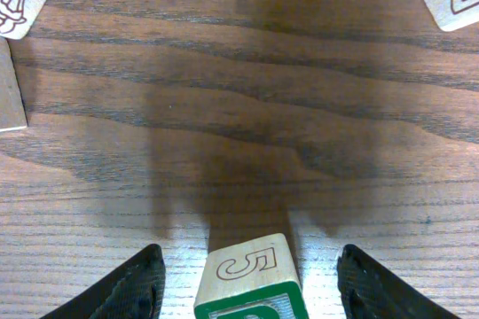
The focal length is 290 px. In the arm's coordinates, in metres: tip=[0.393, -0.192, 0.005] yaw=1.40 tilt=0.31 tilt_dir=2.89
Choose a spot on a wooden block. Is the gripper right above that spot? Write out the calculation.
Wooden block: pixel (249, 286)
Where the gripper would land: (245, 261)
Gap right in the image ≈ 0.001 m
Gap up in the image ≈ 0.001 m
Image right, in the arm's axes = (cos(yaw), sin(yaw)) = (cos(1.40), sin(1.40)) = (0.170, 0.985)
Image up, in the arm's axes = (-sin(yaw), cos(yaw)) = (-0.985, 0.170)
Move = gap right · image right + gap up · image up = 0.001 · (0.170, 0.985) + 0.001 · (-0.985, 0.170) = (-0.001, 0.001) m
New position = tip + move = (0.393, -0.192) + (-0.001, 0.001) = (0.392, -0.191) m
Length of the move = √((-0.001)² + 0.001²) = 0.001 m
Lined up (within 0.02 m)? 0.001 < 0.02, so yes
